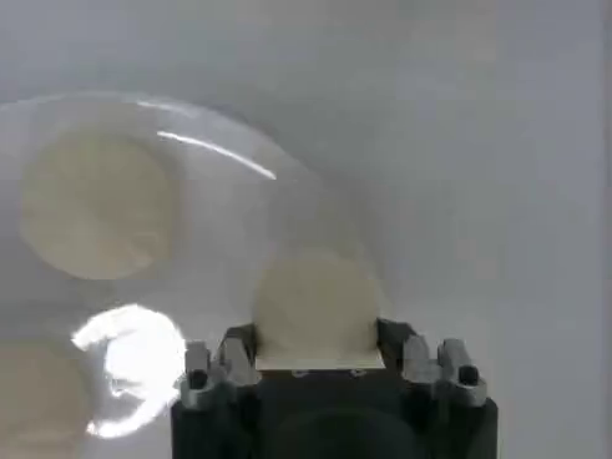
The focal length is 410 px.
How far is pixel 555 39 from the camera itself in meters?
0.327

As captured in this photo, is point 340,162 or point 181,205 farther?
point 340,162

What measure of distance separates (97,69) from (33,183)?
7.8 centimetres

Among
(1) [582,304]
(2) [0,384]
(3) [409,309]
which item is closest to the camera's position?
(2) [0,384]

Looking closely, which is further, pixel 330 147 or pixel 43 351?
pixel 330 147

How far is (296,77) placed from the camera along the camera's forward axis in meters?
0.273

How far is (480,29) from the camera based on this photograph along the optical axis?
0.311 meters

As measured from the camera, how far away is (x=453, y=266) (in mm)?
295

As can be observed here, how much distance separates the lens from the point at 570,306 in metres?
0.319

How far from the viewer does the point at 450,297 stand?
293 mm

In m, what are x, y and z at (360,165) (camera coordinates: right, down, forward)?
(0.037, -0.044, 0.281)

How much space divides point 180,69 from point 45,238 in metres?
0.129

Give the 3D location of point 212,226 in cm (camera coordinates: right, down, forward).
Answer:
(-5.7, -0.2, 24.8)

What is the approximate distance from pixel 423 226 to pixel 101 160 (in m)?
0.212

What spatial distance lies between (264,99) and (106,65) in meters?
0.097

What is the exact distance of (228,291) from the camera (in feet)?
0.822

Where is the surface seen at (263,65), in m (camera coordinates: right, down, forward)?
(-0.028, -0.108, 0.268)

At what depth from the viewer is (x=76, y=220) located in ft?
0.752

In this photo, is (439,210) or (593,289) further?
(593,289)

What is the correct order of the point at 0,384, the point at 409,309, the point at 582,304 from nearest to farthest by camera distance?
the point at 0,384 < the point at 409,309 < the point at 582,304

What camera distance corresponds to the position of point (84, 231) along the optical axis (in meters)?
0.230

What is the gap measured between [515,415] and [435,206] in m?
0.169

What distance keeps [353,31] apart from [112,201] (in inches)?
7.71
